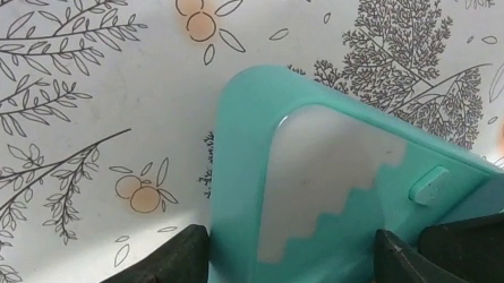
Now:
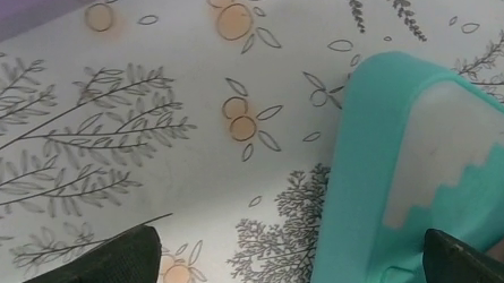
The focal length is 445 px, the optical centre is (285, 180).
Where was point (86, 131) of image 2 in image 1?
[17, 35]
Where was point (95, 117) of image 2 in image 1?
[26, 17]
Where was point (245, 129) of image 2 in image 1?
[203, 28]
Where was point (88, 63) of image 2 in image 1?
out of view
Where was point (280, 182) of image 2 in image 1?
hidden
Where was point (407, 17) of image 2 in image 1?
out of view
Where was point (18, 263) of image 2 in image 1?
out of view
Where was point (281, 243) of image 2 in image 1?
hidden
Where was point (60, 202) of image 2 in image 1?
out of view
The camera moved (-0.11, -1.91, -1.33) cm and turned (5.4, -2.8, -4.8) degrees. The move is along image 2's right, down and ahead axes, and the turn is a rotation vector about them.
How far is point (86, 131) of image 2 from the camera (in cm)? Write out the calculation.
In image 1: (17, 35)
Lens distortion: small
With the camera's turn undone = (17, 35) rotated by (-5.4, 2.8, 4.8) degrees = (63, 64)
Disparity in y = 64 - 131 = -67 px
Pixels from centre = 64 - 180 = -116 px
Depth = (focal length · move down - pixels from centre · move ahead) / disparity = (445 · (-1.91) - (-116) · (-1.33)) / (-67) = (-849.95 - 154.28) / (-67) = -1004.23 / (-67) = 15.0 cm
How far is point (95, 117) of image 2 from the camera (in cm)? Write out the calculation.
In image 1: (26, 17)
Lens distortion: small
With the camera's turn undone = (26, 17) rotated by (-5.4, 2.8, 4.8) degrees = (74, 48)
Disparity in y = 48 - 117 = -69 px
Pixels from centre = 48 - 180 = -132 px
Depth = (focal length · move down - pixels from centre · move ahead) / disparity = (445 · (-1.91) - (-132) · (-1.33)) / (-69) = (-849.95 - 175.56) / (-69) = -1025.51 / (-69) = 14.9 cm
